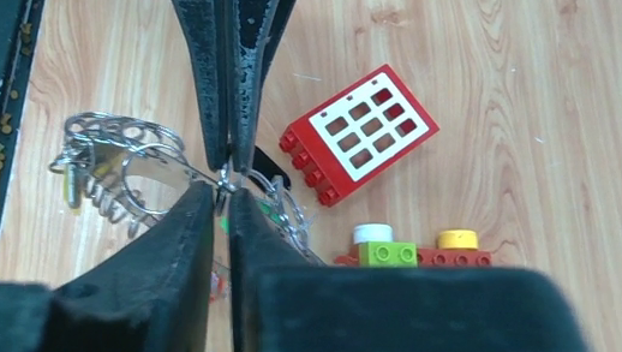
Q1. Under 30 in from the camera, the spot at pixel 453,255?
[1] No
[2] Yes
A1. [2] Yes

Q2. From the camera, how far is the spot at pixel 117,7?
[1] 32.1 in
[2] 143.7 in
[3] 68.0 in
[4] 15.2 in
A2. [4] 15.2 in

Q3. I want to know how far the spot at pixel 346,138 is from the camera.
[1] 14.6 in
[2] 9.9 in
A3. [1] 14.6 in

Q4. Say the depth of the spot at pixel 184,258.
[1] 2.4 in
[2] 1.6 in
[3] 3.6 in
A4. [3] 3.6 in

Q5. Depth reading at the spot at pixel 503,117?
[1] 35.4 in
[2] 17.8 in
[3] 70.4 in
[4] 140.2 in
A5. [2] 17.8 in

